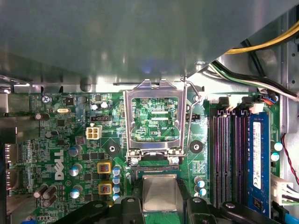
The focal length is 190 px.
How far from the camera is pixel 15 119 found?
13.0cm

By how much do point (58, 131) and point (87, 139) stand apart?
26 millimetres

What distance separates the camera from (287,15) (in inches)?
7.08

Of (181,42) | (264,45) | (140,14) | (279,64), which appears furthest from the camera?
(279,64)

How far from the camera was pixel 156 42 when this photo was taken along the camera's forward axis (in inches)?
2.74

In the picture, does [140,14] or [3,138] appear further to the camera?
[3,138]

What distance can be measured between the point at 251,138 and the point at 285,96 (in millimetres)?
62

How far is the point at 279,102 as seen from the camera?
17.3cm

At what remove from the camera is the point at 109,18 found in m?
0.051

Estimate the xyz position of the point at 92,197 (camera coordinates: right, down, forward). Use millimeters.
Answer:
(-50, 74, 162)

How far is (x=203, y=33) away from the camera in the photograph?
0.062 m

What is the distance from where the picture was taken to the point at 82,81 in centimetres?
15.2

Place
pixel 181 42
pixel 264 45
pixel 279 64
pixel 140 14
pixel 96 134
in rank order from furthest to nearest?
pixel 279 64
pixel 96 134
pixel 264 45
pixel 181 42
pixel 140 14

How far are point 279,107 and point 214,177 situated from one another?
0.295 feet

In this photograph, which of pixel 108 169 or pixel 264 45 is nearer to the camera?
pixel 264 45

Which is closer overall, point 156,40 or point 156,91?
point 156,40

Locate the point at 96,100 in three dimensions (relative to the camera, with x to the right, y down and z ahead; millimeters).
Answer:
(-47, -12, 161)

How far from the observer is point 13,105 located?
13.7 cm

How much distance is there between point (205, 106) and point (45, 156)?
0.149 metres

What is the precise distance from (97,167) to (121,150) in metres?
0.024

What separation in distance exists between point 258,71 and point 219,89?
0.044m

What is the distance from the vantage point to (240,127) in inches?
6.40

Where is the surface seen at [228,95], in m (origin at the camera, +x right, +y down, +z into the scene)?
(0.072, -0.017, 0.169)
